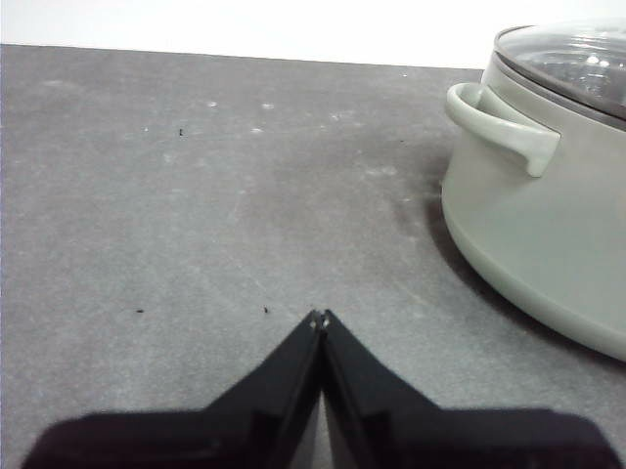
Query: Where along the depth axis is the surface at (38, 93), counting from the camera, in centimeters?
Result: 50
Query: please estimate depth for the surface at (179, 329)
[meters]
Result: 0.25
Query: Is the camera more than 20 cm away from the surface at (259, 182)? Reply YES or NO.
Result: YES.
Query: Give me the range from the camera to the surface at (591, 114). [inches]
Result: 8
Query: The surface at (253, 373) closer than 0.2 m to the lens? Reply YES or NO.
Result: YES.
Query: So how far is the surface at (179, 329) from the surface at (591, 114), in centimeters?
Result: 24
